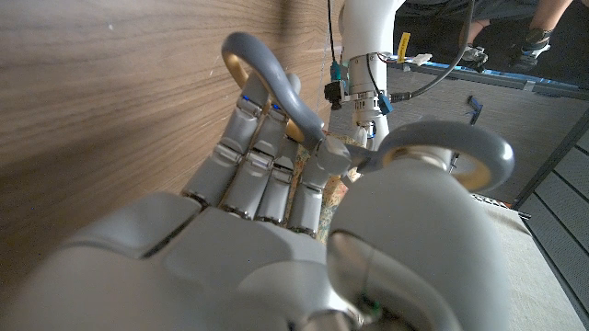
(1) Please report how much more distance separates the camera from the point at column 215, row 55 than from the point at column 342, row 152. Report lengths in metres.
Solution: 0.129 meters
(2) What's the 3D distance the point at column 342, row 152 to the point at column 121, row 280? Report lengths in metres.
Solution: 0.085 meters
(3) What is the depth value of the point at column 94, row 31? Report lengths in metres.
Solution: 0.130 meters
